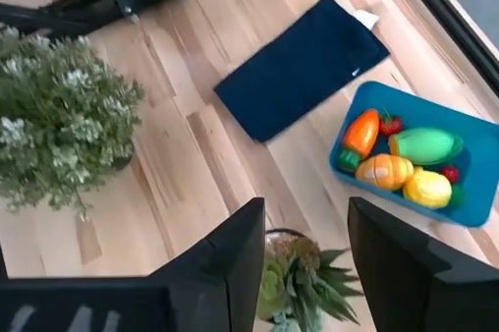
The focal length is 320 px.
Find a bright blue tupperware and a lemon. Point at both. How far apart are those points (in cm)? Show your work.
Bright blue tupperware: at (485, 160), depth: about 39.3 cm
Lemon: at (426, 187), depth: about 37.6 cm
Gap across the image: about 8.7 cm
Depth gap = 39.3 - 37.6 = 1.7 cm
Distance = sqrt(gap across the image^2 + depth gap^2) = sqrt(8.7^2 + 1.7^2) = 8.9 cm
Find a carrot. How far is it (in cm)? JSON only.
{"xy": [362, 134], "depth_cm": 41.3}
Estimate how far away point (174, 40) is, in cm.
51.8
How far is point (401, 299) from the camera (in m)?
0.069
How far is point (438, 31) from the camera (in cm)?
47.9
